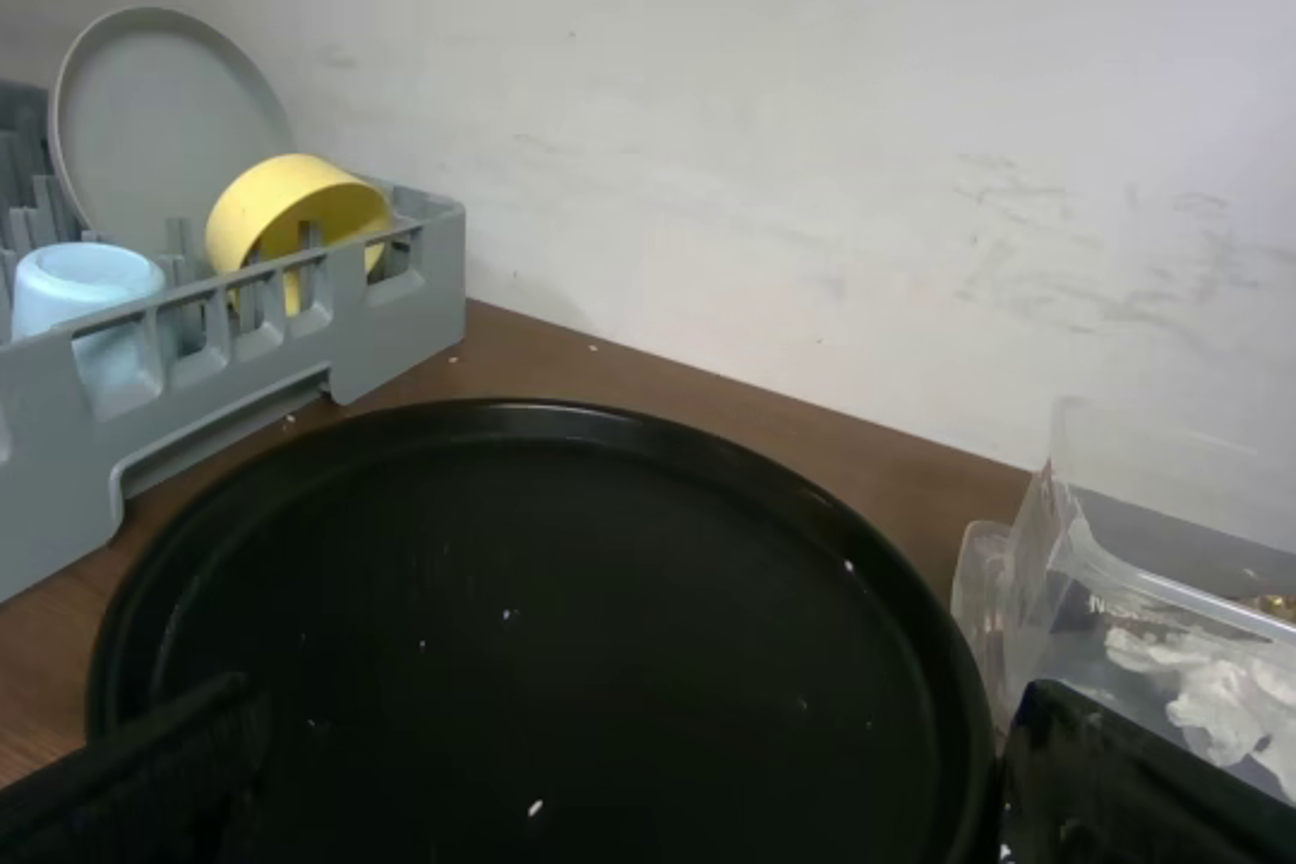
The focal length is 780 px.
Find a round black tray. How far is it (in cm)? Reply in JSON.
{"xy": [603, 656], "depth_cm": 33.9}
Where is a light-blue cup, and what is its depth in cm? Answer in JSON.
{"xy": [75, 277], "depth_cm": 34.9}
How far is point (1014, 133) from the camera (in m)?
0.505
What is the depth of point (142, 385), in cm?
35.5
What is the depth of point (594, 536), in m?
0.413
